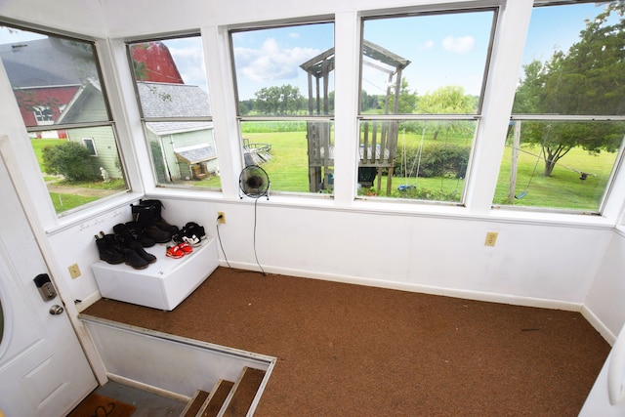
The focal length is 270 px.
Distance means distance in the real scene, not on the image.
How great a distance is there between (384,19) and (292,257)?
2.02m

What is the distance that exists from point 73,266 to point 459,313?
298 cm

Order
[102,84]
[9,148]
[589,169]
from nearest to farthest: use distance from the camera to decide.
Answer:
[9,148] < [589,169] < [102,84]

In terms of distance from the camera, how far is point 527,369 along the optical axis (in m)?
1.66

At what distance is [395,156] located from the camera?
7.21 ft

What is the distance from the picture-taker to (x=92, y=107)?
7.49 feet

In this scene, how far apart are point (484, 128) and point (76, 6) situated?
10.0 feet

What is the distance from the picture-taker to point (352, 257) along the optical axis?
240 cm

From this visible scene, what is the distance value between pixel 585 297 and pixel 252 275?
8.79 ft

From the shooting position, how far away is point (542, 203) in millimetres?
2023

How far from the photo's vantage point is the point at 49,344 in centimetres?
180

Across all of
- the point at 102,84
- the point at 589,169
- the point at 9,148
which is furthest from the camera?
the point at 102,84

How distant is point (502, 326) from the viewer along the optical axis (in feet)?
6.46

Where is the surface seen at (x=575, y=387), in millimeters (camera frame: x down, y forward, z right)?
(1021, 1551, 1504)

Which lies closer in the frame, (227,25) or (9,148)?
(9,148)

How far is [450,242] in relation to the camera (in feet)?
7.07

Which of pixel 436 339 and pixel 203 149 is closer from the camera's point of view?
pixel 436 339

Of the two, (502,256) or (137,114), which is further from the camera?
(137,114)

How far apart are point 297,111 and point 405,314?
6.03 ft

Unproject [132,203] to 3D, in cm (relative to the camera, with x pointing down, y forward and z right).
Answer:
(-5, 257, -171)

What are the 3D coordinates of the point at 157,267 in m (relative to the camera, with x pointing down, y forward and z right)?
(0.46, 2.11, -1.20)

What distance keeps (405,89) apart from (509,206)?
46.9 inches

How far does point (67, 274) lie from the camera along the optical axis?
6.65ft
